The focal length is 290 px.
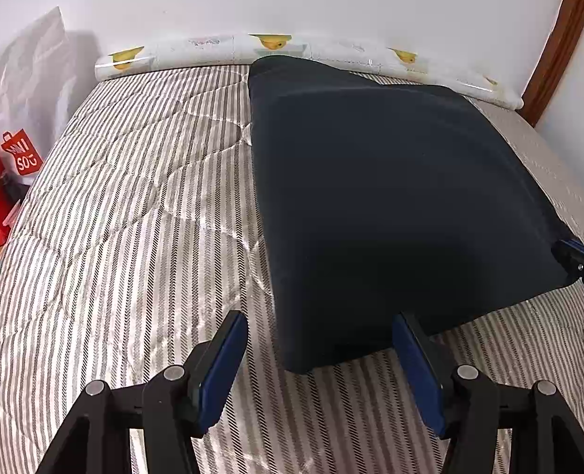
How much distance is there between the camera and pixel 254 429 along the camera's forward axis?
131 millimetres

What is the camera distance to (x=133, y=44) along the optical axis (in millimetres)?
363

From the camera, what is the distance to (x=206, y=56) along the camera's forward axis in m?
0.374

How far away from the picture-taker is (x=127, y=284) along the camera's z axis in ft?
0.571

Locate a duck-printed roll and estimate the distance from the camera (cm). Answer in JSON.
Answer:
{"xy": [212, 52], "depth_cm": 37.1}

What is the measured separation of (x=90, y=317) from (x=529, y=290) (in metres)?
0.300

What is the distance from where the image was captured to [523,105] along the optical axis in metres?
0.543

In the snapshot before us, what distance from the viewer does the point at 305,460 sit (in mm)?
122

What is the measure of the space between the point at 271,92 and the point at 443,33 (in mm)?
458

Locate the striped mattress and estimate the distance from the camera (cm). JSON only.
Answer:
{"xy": [128, 253], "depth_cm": 18.8}

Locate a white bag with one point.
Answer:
[25,99]

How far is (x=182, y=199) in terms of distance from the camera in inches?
8.76

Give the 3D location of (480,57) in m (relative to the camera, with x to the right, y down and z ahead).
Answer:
(0.415, -0.416, 0.458)

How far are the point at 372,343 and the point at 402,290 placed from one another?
0.031 m

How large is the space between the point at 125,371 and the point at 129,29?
50.8cm

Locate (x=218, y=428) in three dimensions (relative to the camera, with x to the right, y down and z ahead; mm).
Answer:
(-43, 103, 129)

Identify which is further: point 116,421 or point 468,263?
point 468,263

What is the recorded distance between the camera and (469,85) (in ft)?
1.502

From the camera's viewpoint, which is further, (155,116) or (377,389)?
(155,116)
